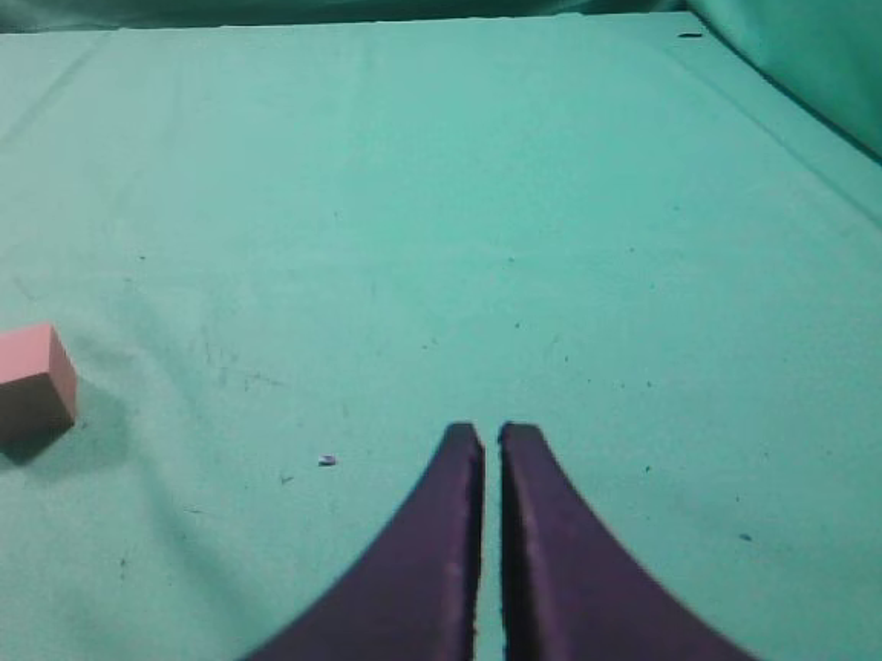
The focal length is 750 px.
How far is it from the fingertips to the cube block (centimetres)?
About 23.9 centimetres.
